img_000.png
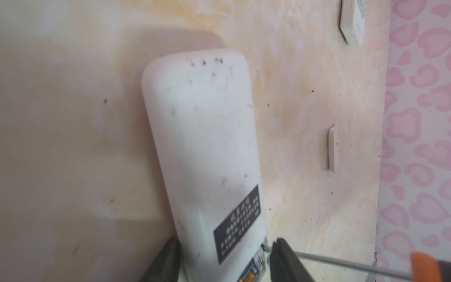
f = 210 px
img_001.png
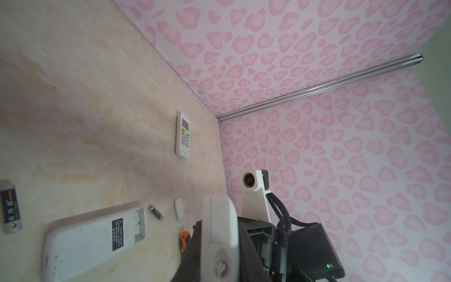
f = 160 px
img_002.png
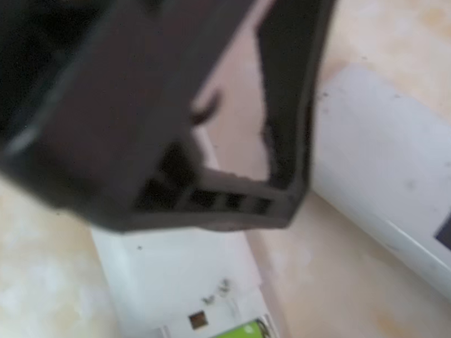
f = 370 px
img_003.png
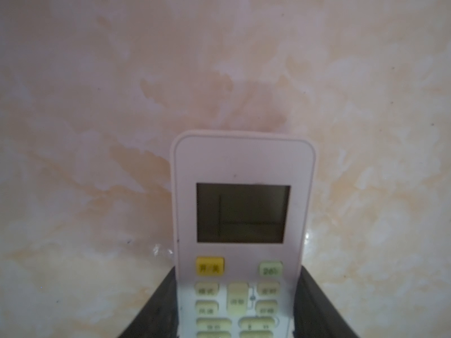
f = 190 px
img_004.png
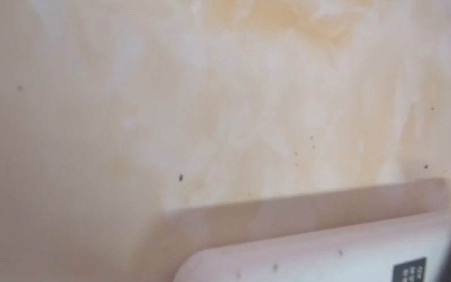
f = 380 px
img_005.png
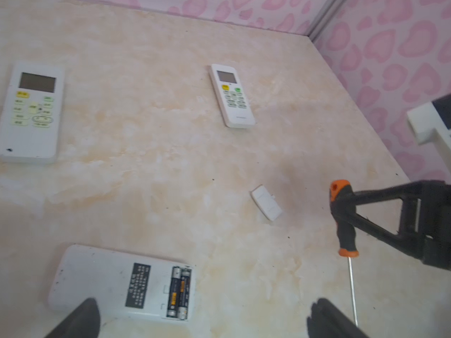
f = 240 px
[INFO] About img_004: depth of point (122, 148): 8.2 centimeters.
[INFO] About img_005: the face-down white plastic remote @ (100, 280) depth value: 21.0 centimeters.
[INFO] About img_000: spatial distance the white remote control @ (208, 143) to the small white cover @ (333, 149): 21.3 centimeters.
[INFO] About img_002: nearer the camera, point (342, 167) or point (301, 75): Point (301, 75).
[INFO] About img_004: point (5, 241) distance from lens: 6.9 centimeters.
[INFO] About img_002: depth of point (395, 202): 15.7 centimeters.
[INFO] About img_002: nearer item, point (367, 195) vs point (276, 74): Point (276, 74).
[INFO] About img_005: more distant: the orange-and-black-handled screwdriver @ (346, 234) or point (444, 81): Point (444, 81).
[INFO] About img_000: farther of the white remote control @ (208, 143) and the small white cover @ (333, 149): The small white cover.
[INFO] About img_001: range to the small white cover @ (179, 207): 40.3 centimeters.
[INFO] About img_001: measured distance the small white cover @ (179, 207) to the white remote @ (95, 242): 21.3 centimeters.
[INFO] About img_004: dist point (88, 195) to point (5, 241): 1.7 centimeters.
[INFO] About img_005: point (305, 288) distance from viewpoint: 32.7 centimeters.
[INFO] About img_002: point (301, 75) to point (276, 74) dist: 0.6 centimeters.
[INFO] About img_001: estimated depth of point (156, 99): 41.5 centimeters.
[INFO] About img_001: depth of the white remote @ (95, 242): 20.2 centimeters.
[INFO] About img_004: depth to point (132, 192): 8.3 centimeters.
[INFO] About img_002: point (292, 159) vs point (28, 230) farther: Point (28, 230).
